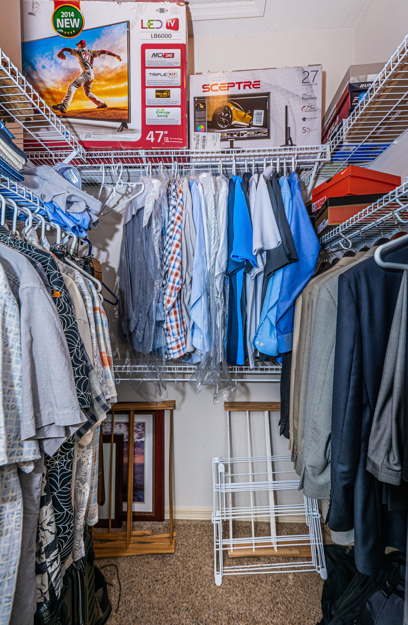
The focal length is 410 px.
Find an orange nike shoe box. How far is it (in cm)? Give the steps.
Pixel: (355, 184)
Opposite edges: (313, 190), (400, 177)
Size in the image = sqrt((400 - 313)^2 + (190 - 177)^2) = 88 px
True size: about 32.8 cm
Distance = focal length * true size / size in the image = 410 * 32.8 / 88 = 152.8 cm
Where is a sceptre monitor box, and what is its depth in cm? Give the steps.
Pixel: (256, 107)
Opposite edges: (189, 111), (321, 102)
Size in the image = sqrt((321 - 189)^2 + (111 - 102)^2) = 132 px
True size: about 61.6 cm
Distance = focal length * true size / size in the image = 410 * 61.6 / 132 = 191.3 cm
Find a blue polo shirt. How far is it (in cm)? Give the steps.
Pixel: (238, 267)
Opposite edges: (236, 363), (238, 175)
Size in the image = sqrt((238 - 236)^2 + (363 - 175)^2) = 188 px
True size: about 76.2 cm
Distance = focal length * true size / size in the image = 410 * 76.2 / 188 = 166.2 cm
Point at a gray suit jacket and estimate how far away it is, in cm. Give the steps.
Pixel: (321, 387)
Opposite edges: (310, 496), (338, 263)
Size in the image = sqrt((338 - 310)^2 + (496 - 263)^2) = 235 px
True size: about 72.6 cm
Distance = focal length * true size / size in the image = 410 * 72.6 / 235 = 126.7 cm
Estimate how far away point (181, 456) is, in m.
2.089
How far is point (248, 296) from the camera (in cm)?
167.3
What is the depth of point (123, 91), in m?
1.769
